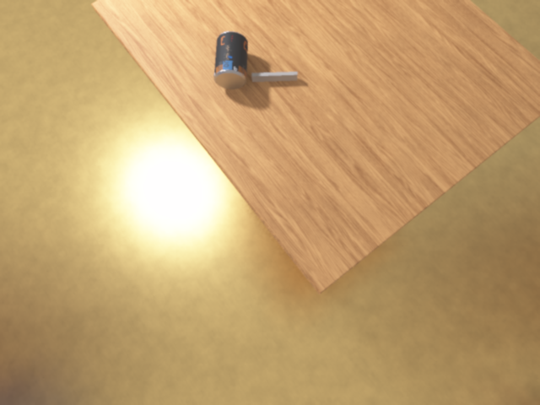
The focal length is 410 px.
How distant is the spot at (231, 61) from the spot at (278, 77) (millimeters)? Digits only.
118
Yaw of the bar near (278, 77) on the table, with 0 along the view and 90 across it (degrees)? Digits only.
87
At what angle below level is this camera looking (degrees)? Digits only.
73
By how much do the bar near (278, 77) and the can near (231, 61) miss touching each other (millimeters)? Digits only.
12
